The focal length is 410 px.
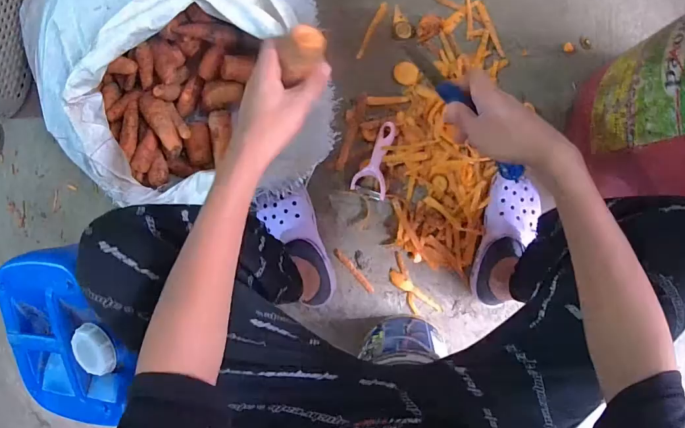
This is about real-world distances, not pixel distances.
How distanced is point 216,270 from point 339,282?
45.8cm

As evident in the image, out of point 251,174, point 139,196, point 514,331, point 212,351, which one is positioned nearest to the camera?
point 212,351

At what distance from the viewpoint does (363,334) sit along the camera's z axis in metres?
0.765

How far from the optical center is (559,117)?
66.8cm

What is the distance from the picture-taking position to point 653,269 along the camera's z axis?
274mm

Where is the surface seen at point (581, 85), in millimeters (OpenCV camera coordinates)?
(455, -242, 649)

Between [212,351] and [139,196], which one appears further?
[139,196]

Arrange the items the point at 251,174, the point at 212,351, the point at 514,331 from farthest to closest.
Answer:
the point at 514,331 → the point at 251,174 → the point at 212,351

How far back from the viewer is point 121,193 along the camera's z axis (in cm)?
61.8

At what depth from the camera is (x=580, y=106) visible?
2.110 feet

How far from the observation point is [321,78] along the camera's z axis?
37.0 cm

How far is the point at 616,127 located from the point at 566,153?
0.869 feet

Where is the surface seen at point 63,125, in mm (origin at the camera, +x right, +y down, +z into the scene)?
(-570, -169, 665)

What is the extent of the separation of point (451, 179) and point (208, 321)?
514mm

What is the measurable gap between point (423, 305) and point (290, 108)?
19.84 inches

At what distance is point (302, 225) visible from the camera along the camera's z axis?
0.692 m

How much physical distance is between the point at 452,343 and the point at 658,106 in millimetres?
554

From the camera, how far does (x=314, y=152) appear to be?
2.211 ft

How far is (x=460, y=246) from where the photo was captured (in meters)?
0.713

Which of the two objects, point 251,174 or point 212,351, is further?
point 251,174

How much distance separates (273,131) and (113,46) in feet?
1.269

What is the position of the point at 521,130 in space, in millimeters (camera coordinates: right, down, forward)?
(150, -69, 312)
